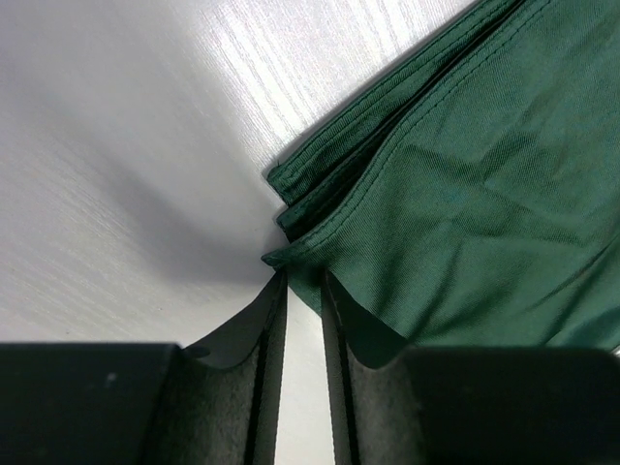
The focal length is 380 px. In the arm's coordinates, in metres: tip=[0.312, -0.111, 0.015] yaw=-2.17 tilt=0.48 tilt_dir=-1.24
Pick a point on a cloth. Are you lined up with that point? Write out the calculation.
Cloth: pixel (457, 198)
Going straight down, the gripper lands at: (297, 272)
Offset right in the image ≈ 0.072 m
Offset up in the image ≈ 0.024 m
Image right, in the arm's axes = (cos(yaw), sin(yaw)) = (cos(-2.17), sin(-2.17)) = (-0.564, -0.826)
Image up, in the arm's axes = (-sin(yaw), cos(yaw)) = (0.826, -0.564)
Move = offset right × image right + offset up × image up = 0.072 × (-0.564, -0.826) + 0.024 × (0.826, -0.564) = (-0.021, -0.073) m
Goal = tip + move = (0.312, -0.111) + (-0.021, -0.073) = (0.291, -0.184) m
Distance to move = √((-0.021)² + (-0.073)²) = 0.076 m
Lined up (within 0.02 m)? 0.076 ≥ 0.02, so no
